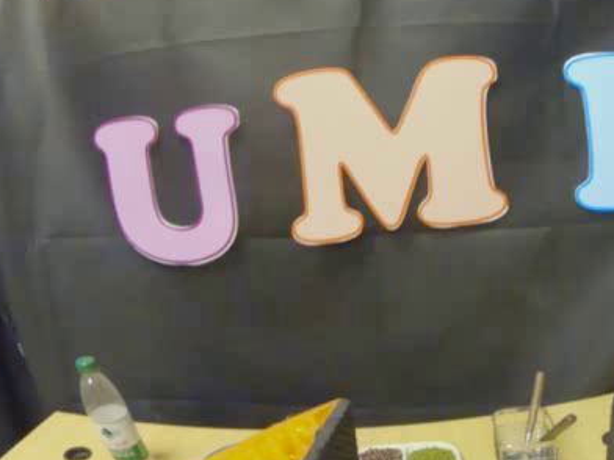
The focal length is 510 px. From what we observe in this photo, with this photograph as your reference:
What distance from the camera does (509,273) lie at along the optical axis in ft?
2.66

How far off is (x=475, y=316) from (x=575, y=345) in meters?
0.19

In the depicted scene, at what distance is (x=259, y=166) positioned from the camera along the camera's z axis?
0.86 metres

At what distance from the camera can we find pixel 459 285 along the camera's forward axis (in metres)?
0.83

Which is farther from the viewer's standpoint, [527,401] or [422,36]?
[527,401]

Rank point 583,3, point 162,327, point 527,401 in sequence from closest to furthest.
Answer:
point 583,3 < point 527,401 < point 162,327

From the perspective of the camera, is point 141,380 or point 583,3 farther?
point 141,380

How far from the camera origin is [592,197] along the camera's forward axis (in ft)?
2.49

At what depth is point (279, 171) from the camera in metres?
0.85

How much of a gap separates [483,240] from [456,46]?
373 millimetres

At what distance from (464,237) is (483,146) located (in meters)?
0.17

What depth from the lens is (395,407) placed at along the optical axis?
0.89 meters

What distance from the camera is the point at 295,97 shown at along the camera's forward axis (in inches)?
32.40

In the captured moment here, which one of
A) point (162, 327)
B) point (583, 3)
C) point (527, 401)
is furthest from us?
point (162, 327)

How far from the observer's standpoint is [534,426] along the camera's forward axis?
571mm

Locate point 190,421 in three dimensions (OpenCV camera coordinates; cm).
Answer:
(-26.7, 43.4, 97.2)

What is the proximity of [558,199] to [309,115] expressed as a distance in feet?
1.46

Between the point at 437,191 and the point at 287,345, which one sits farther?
the point at 287,345

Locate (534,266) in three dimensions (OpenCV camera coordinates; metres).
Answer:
(0.378, 0.074, 0.799)

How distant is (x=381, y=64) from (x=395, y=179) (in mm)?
216

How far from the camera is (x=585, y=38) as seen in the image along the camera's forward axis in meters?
0.71

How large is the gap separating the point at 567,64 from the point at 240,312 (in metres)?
0.75

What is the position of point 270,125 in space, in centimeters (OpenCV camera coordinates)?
(-6.7, -19.3, 84.1)
